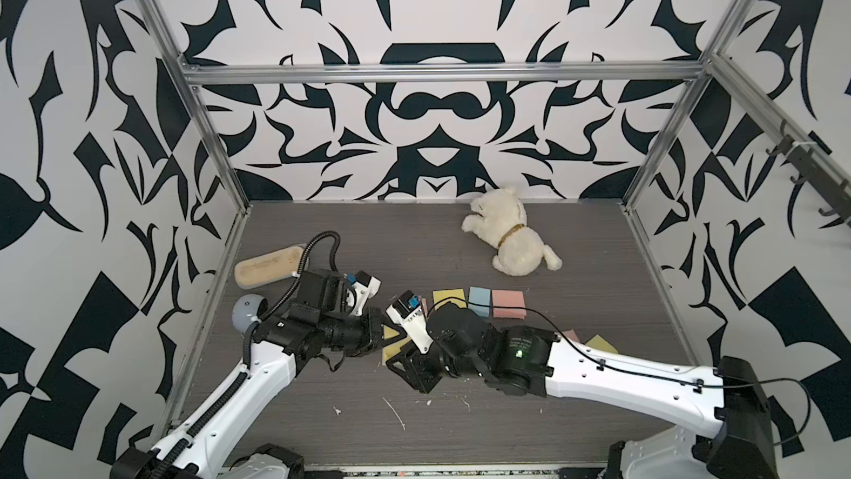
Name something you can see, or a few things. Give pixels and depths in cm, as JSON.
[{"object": "white plush dog toy", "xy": [499, 218], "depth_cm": 105.4}]
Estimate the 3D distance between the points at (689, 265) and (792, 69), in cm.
45.6
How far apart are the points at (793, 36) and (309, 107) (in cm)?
98.7
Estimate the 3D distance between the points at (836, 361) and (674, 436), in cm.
35.7
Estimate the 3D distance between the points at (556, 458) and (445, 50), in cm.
88.2
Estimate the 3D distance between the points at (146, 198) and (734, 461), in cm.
102.6
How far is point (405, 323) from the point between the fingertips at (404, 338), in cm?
14.3
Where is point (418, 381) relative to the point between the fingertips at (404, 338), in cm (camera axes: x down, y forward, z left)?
2.9, -15.5, -2.7
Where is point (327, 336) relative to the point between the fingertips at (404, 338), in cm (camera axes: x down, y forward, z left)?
-2.8, -10.6, 12.0
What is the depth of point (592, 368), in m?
0.48
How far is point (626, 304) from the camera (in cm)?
101.4
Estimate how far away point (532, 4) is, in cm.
84.3
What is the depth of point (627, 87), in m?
0.99
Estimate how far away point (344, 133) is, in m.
1.08
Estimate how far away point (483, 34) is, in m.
0.89
